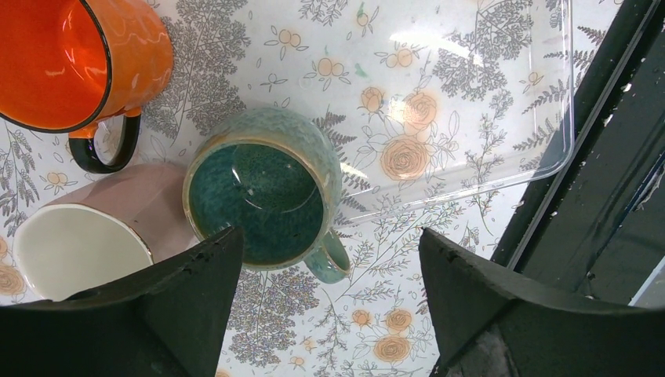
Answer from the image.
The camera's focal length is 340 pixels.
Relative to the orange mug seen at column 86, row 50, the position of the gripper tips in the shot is lower.
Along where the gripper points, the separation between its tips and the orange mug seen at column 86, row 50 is 158mm.
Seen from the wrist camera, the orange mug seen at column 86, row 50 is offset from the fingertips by 182mm to the left.
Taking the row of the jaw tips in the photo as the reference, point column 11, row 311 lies below it.
